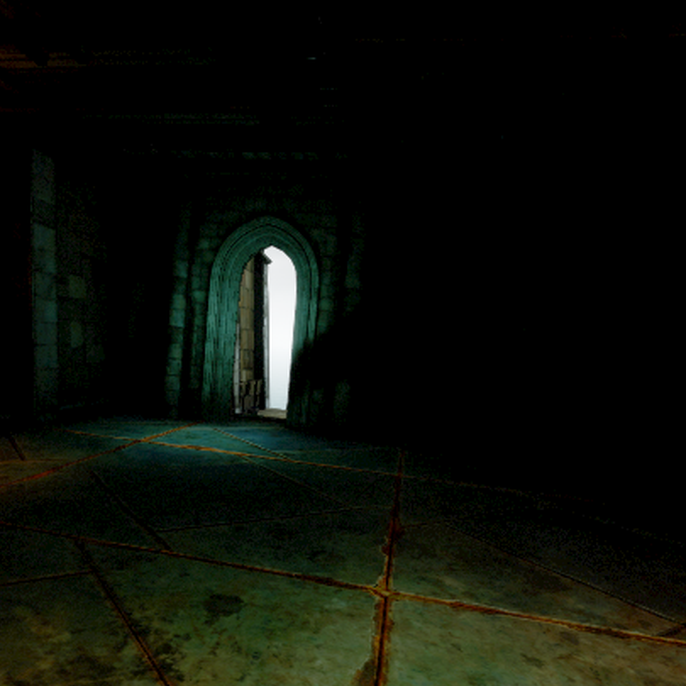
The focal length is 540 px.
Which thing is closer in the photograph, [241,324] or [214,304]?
[214,304]

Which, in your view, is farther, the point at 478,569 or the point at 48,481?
the point at 48,481

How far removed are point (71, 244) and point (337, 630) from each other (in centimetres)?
1023

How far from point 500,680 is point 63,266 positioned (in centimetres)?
1066

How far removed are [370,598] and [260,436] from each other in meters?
6.57

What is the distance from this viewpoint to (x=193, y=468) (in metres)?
7.20

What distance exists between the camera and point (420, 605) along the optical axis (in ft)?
12.8

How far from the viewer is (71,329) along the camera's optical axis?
10879 mm

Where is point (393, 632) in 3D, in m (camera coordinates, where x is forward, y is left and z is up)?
(3.46, -0.32, -1.92)

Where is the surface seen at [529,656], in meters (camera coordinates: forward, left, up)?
(3.38, -1.17, -2.00)

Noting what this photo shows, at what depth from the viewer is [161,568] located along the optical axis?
398cm

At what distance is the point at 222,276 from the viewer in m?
11.4

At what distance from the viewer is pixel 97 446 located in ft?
25.9

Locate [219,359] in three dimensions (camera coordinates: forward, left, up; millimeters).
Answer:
(11520, 2727, -393)

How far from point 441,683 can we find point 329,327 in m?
8.48

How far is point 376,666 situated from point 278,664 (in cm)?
58

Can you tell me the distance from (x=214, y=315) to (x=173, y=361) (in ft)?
4.31

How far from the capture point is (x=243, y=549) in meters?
4.55

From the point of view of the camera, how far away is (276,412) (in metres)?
20.6

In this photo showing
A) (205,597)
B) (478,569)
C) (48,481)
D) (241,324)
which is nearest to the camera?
(205,597)

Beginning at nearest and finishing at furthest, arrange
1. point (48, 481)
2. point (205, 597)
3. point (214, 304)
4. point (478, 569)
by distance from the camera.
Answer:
1. point (205, 597)
2. point (478, 569)
3. point (48, 481)
4. point (214, 304)

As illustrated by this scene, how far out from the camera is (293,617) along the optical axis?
349 cm
